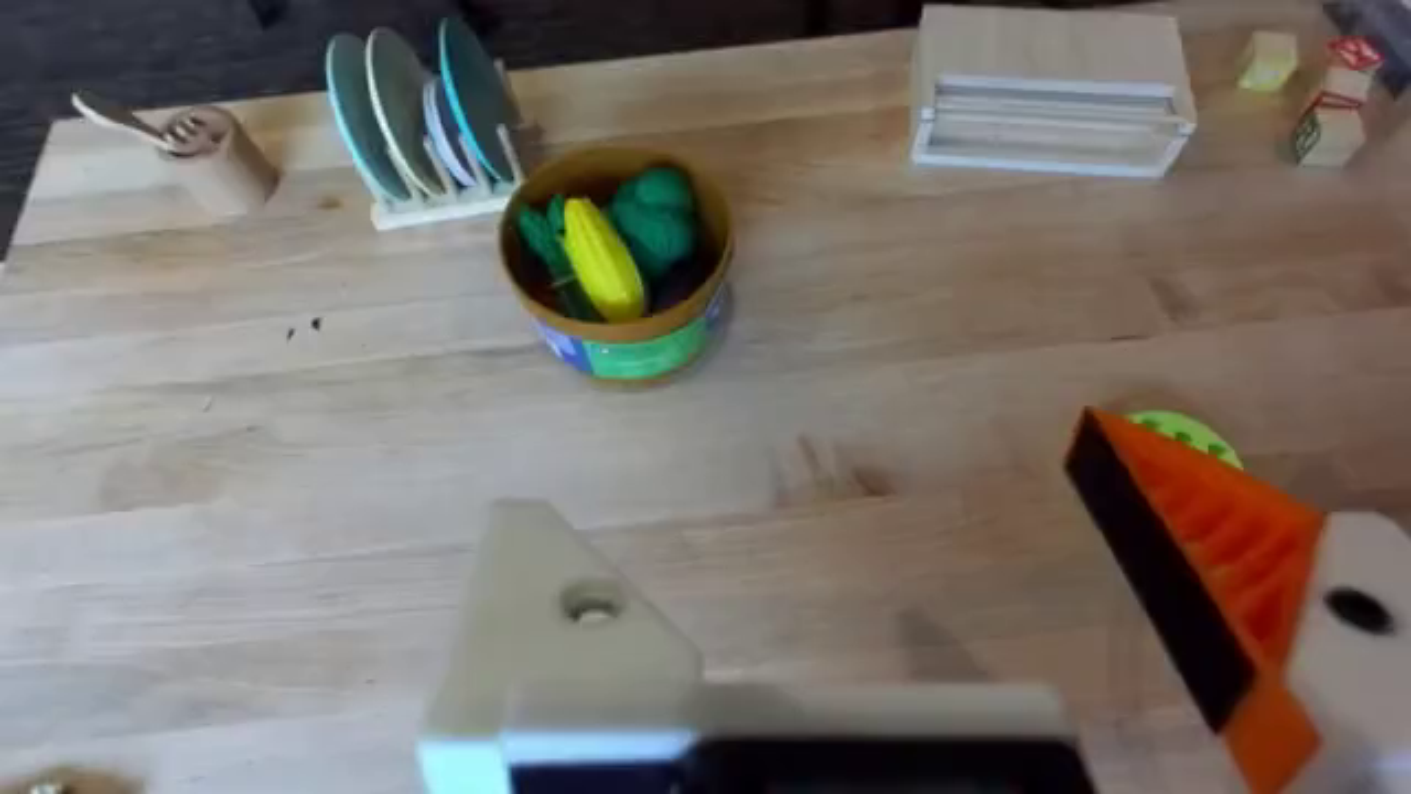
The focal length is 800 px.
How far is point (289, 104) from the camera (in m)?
0.674
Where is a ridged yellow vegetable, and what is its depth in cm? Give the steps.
Pixel: (605, 267)
Opposite edges: (570, 199), (630, 319)
Span in the image = sqrt((630 - 570)**2 + (319 - 199)**2) = 134 px
Actual span ~ 7.9 cm
Depth = focal length * actual span / span in the image = 800 * 7.9 / 134 = 47.2 cm
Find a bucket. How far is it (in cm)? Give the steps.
Pixel: (633, 351)
Opposite edges: (616, 148), (616, 380)
Span in the image = 380 - 148 = 232 px
Actual span ~ 14.7 cm
Depth = focal length * actual span / span in the image = 800 * 14.7 / 232 = 50.7 cm
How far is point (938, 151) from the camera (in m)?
0.606
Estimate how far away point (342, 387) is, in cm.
55.0
